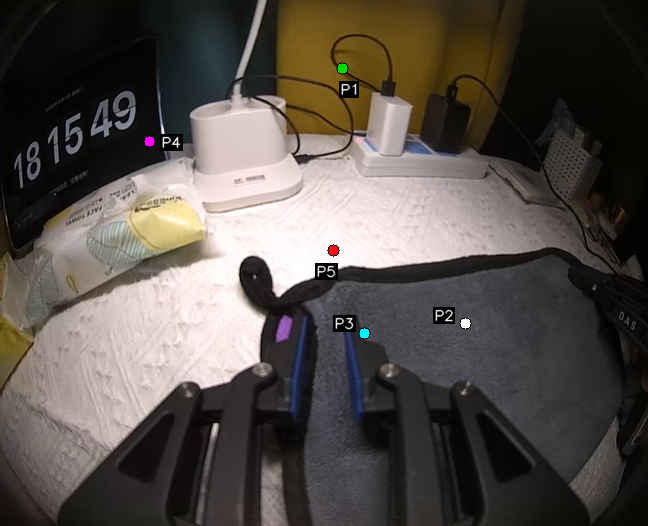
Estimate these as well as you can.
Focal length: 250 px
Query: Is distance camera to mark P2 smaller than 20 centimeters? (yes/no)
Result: Yes
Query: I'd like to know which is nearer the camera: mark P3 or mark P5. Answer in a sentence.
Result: Mark P3 is in front.
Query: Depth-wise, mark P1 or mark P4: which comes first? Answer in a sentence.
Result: Mark P4 is closest.
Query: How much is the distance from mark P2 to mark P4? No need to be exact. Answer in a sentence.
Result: I'd say 31 centimeters.
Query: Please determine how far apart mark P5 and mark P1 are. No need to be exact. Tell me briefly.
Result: Around 22 centimeters, point to point.
